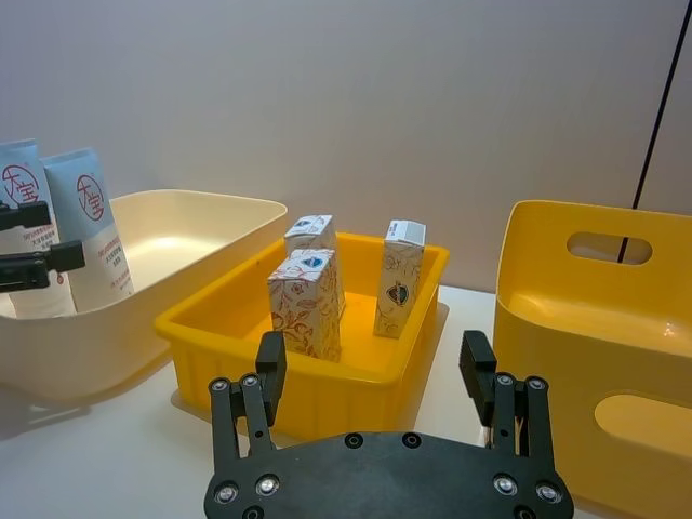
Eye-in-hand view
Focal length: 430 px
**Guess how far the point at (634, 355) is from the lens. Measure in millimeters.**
199

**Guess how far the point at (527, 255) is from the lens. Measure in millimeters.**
480

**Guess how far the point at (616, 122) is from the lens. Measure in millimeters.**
414

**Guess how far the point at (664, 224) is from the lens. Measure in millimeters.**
424

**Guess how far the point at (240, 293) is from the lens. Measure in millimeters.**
388

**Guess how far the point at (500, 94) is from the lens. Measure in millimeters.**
440

